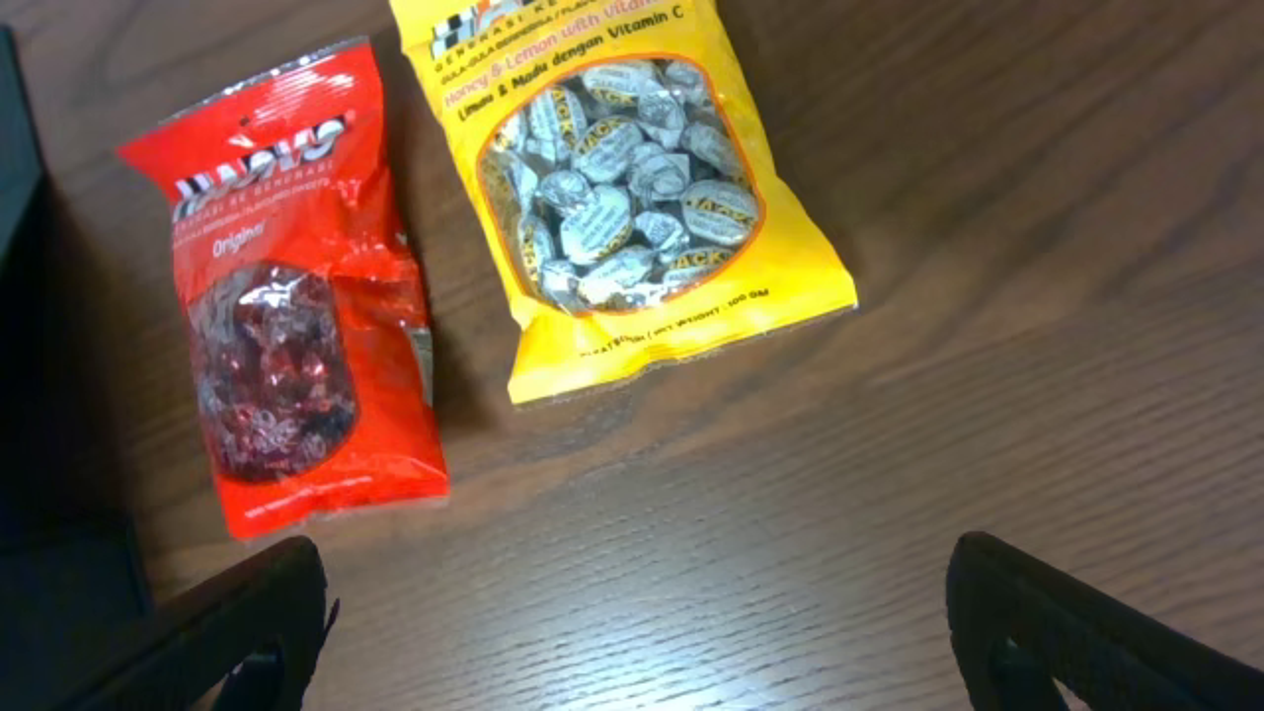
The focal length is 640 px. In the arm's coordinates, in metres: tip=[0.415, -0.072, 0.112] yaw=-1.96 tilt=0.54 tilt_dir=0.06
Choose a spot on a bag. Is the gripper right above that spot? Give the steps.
Bag: at (265, 160)
Spot straight below the gripper: (720, 477)
Error right in the image ~ -0.168 m
Error up in the image ~ 0.115 m
Image right, in the arm's axes = (cos(yaw), sin(yaw)) = (cos(-1.96), sin(-1.96)) = (-0.379, -0.925)
Image up, in the arm's axes = (-sin(yaw), cos(yaw)) = (0.925, -0.379)
Move = error right * image right + error up * image up = -0.168 * (-0.379, -0.925) + 0.115 * (0.925, -0.379) = (0.170, 0.112) m
Target = tip + move = (0.415, -0.072) + (0.170, 0.112) = (0.585, 0.040) m
Distance to move = sqrt(0.170**2 + 0.112**2) = 0.204 m
Lined up (within 0.02 m)? 0.204 >= 0.02, so no
